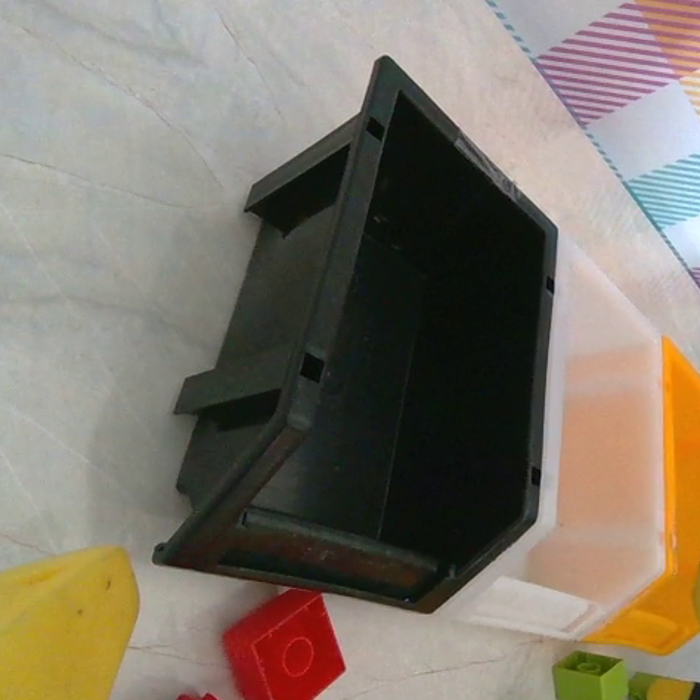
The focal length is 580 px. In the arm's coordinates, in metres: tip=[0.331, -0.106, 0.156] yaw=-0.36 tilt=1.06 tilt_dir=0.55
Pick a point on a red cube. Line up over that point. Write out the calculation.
Red cube: at (281, 649)
Going straight down, the gripper lands at: (90, 559)
Error right in the image ≈ 0.059 m
Error up in the image ≈ -0.031 m
Image right, in the arm's axes = (cos(yaw), sin(yaw)) = (cos(-0.36), sin(-0.36)) = (0.936, -0.352)
Image up, in the arm's axes = (-sin(yaw), cos(yaw)) = (0.352, 0.936)
Move = error right × image right + error up × image up = 0.059 × (0.936, -0.352) + (-0.031) × (0.352, 0.936) = (0.044, -0.050) m
Goal = tip + move = (0.331, -0.106) + (0.044, -0.050) = (0.375, -0.156) m
Distance to move = √(0.044² + (-0.050)²) = 0.067 m
Lined up to begin with (within 0.02 m)? 0.067 ≥ 0.02, so no
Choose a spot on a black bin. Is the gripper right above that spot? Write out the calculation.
Black bin: at (364, 457)
Going straight down, the gripper lands at: (90, 559)
Error right in the image ≈ 0.109 m
Error up in the image ≈ 0.041 m
Image right, in the arm's axes = (cos(yaw), sin(yaw)) = (cos(-0.36), sin(-0.36)) = (0.936, -0.352)
Image up, in the arm's axes = (-sin(yaw), cos(yaw)) = (0.352, 0.936)
Move = error right × image right + error up × image up = 0.109 × (0.936, -0.352) + 0.041 × (0.352, 0.936) = (0.116, 0.000) m
Goal = tip + move = (0.331, -0.106) + (0.116, 0.000) = (0.447, -0.106) m
Distance to move = √(0.116² + 0.000²) = 0.116 m
Lined up (within 0.02 m)? 0.116 ≥ 0.02, so no
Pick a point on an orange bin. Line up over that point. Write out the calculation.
Orange bin: at (659, 620)
Going straight down, the gripper lands at: (90, 559)
Error right in the image ≈ 0.320 m
Error up in the image ≈ -0.046 m
Image right, in the arm's axes = (cos(yaw), sin(yaw)) = (cos(-0.36), sin(-0.36)) = (0.936, -0.352)
Image up, in the arm's axes = (-sin(yaw), cos(yaw)) = (0.352, 0.936)
Move = error right × image right + error up × image up = 0.320 × (0.936, -0.352) + (-0.046) × (0.352, 0.936) = (0.283, -0.156) m
Goal = tip + move = (0.331, -0.106) + (0.283, -0.156) = (0.614, -0.262) m
Distance to move = √(0.283² + (-0.156)²) = 0.323 m
Lined up to begin with (within 0.02 m)? 0.323 ≥ 0.02, so no
